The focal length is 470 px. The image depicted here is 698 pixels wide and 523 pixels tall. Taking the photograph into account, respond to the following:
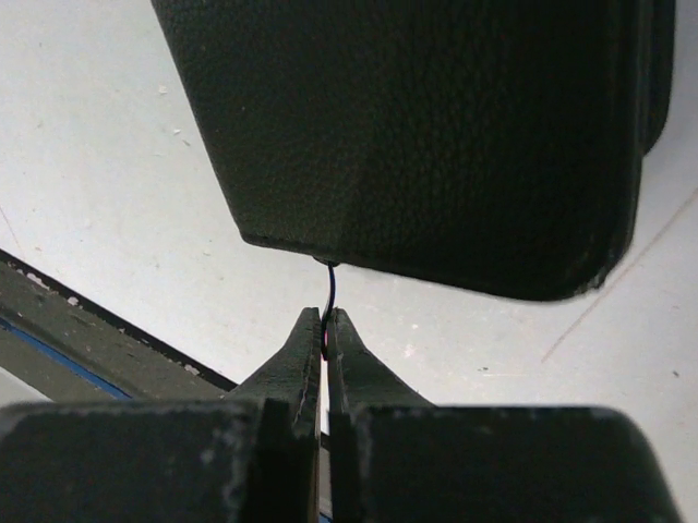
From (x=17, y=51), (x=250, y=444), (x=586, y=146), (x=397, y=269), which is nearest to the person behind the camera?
(x=250, y=444)

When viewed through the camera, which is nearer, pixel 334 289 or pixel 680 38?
pixel 680 38

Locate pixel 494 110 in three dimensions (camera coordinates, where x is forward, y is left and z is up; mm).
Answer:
(91, -28, 29)

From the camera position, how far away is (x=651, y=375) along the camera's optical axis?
13.3 centimetres

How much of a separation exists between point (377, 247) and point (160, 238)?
109mm

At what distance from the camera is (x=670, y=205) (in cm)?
10.9

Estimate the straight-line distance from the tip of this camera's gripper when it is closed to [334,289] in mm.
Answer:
16

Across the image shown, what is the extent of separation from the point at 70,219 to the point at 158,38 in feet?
0.349

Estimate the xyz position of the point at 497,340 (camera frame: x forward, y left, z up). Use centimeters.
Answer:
(14.7, -4.6, -2.5)

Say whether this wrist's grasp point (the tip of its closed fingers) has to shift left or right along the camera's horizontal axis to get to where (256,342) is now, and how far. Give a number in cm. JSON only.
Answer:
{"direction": "left", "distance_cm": 3.2}

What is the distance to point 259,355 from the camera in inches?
7.87

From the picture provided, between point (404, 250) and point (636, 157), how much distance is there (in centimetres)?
5.0

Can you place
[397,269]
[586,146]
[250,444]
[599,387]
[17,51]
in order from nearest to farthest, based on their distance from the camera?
1. [250,444]
2. [586,146]
3. [397,269]
4. [599,387]
5. [17,51]

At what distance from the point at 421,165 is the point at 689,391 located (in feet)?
0.329

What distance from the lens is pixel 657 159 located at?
0.106m

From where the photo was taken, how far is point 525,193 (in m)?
0.095

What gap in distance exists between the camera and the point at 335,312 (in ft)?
0.457

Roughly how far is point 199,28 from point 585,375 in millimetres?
141

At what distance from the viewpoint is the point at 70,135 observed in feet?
0.578

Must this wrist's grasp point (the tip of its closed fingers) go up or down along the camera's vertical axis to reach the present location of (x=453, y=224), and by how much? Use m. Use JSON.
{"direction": "up", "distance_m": 0.026}

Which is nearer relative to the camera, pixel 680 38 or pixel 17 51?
pixel 680 38

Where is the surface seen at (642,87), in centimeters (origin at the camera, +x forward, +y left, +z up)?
(8.8, -5.4, 3.2)

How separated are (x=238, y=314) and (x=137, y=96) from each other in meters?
0.090

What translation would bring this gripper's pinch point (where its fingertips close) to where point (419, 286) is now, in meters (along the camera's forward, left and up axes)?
(0.000, -0.029, 0.010)

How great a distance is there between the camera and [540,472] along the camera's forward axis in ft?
0.106

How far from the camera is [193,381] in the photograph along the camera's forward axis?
0.230m

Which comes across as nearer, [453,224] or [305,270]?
[453,224]
